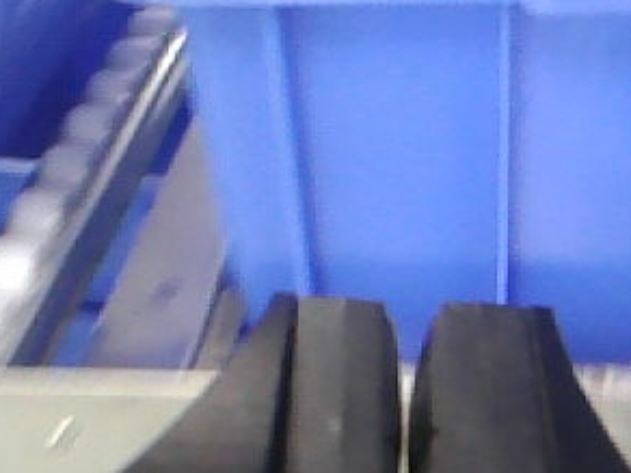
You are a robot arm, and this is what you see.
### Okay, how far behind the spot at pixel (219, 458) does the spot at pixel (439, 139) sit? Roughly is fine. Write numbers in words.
two hundred forty-nine millimetres

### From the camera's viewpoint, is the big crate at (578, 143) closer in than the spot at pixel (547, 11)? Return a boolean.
false

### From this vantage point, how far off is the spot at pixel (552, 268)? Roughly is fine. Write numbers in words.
three hundred sixty-three millimetres

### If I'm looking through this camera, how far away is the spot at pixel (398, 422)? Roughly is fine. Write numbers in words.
one hundred two millimetres

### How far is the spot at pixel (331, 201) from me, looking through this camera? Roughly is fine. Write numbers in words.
three hundred fifty-nine millimetres

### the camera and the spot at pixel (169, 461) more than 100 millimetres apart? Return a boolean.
false

